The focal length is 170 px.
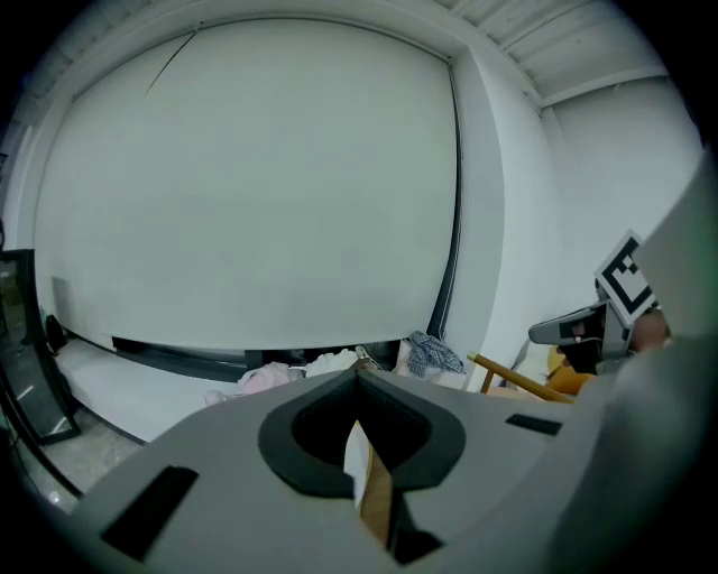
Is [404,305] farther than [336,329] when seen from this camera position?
Yes

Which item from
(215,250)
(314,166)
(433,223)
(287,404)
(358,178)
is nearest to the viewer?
(287,404)

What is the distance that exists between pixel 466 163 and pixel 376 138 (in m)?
0.51

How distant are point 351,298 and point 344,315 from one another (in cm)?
7.6

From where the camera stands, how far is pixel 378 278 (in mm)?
694

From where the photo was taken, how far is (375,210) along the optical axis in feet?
2.04

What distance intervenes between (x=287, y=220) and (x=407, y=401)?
0.60 metres

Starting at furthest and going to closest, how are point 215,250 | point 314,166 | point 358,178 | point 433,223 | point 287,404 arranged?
point 433,223, point 358,178, point 314,166, point 215,250, point 287,404

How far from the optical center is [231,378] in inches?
24.73

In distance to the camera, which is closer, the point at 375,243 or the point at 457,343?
the point at 375,243

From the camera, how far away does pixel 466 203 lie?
709mm

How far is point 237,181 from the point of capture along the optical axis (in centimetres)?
44.9

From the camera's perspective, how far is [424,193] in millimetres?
673

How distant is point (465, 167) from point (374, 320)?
91.9cm

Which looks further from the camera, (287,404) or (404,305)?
(404,305)

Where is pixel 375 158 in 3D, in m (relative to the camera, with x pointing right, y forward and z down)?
(0.079, 0.577, -0.523)

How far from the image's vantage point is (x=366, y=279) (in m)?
0.68

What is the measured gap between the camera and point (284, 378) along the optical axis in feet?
2.03

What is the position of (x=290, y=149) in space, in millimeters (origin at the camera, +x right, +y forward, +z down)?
(-233, 480, -498)

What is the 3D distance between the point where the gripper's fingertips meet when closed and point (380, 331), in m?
0.69

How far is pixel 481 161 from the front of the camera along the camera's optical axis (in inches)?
22.81

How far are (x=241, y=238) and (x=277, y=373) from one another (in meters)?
0.54

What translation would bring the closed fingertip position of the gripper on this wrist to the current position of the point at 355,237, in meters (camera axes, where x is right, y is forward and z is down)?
(-0.010, 0.511, -0.250)

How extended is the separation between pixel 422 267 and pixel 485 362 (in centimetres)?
49.0

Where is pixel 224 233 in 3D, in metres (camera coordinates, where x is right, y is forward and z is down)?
(-0.438, 0.472, -0.187)

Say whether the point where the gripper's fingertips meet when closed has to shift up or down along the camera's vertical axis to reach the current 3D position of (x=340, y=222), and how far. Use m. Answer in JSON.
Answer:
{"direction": "up", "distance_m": 0.297}

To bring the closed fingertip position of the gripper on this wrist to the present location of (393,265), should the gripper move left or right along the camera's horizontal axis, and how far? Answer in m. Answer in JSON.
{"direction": "right", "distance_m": 0.151}
